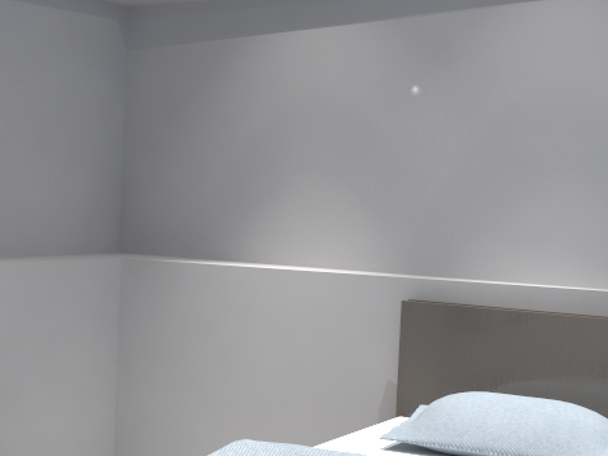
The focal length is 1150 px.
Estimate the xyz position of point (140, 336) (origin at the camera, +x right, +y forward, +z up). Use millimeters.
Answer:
(-667, 4686, -441)

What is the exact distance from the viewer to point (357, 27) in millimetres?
4497

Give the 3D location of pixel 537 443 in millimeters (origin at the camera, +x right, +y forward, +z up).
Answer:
(661, 3412, -613)

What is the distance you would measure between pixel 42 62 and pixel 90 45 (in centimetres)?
32

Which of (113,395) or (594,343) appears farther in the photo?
(113,395)

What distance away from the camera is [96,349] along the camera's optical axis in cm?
461

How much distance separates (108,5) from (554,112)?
1972mm

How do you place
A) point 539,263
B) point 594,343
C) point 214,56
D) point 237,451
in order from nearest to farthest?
1. point 237,451
2. point 594,343
3. point 539,263
4. point 214,56

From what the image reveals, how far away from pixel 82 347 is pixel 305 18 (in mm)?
1590

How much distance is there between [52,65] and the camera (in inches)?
182

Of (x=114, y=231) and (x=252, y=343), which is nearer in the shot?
(x=252, y=343)

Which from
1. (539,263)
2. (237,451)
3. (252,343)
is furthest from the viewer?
(252,343)

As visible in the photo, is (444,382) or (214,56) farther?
(214,56)

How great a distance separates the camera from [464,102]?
4.29 metres

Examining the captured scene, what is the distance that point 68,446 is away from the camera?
177 inches

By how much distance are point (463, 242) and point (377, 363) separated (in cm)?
54

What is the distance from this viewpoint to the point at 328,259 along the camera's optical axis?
457 cm

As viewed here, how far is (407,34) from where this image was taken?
4398mm

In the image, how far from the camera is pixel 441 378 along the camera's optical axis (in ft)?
13.5

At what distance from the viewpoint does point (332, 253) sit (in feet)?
15.0

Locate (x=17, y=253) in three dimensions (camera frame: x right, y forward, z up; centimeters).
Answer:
(-113, 449, -10)

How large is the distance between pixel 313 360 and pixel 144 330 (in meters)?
0.74

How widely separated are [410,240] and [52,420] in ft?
5.04
